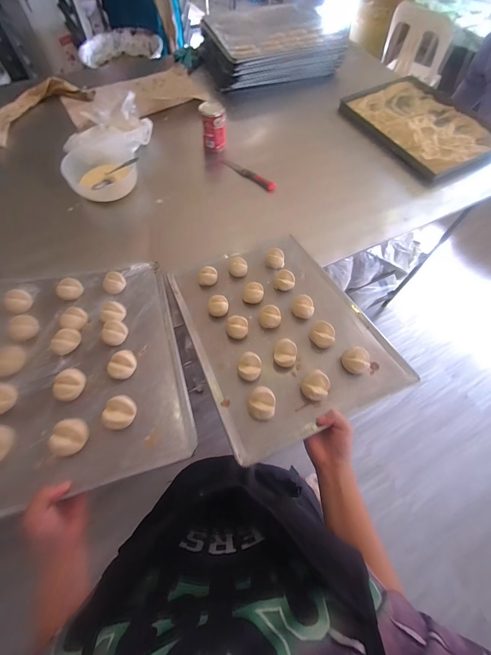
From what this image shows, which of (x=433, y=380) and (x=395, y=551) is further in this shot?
(x=433, y=380)

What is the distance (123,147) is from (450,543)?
1.880 meters

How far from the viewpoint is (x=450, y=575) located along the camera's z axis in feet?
3.414

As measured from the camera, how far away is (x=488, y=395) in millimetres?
1359

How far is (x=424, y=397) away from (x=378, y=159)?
3.640 ft

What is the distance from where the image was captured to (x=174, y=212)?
76.6 centimetres

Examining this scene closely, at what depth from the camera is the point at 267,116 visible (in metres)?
1.004

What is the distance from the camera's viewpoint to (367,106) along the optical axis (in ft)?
3.163

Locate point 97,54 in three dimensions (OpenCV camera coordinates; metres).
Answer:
(-0.669, -1.235, 1.241)

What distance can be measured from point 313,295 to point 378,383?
0.717 ft

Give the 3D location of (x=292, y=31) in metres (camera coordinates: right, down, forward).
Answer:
(0.173, -1.099, 1.022)

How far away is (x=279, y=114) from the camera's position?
3.287ft

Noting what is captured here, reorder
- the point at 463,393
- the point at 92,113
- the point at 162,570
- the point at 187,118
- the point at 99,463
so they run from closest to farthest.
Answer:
the point at 162,570
the point at 99,463
the point at 92,113
the point at 187,118
the point at 463,393

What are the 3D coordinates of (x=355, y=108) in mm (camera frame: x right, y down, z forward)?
(384, -764, 958)

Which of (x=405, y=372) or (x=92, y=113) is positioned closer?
(x=405, y=372)

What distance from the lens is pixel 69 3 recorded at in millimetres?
1494

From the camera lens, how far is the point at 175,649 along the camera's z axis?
0.166m

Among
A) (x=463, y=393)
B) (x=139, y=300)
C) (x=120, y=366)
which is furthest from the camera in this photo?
(x=463, y=393)

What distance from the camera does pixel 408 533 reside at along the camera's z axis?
1.148 m

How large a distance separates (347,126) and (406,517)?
5.123 feet

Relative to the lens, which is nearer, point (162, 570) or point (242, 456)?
point (162, 570)

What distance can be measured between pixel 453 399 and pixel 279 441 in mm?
1357

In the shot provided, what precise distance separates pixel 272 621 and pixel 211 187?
34.86 inches
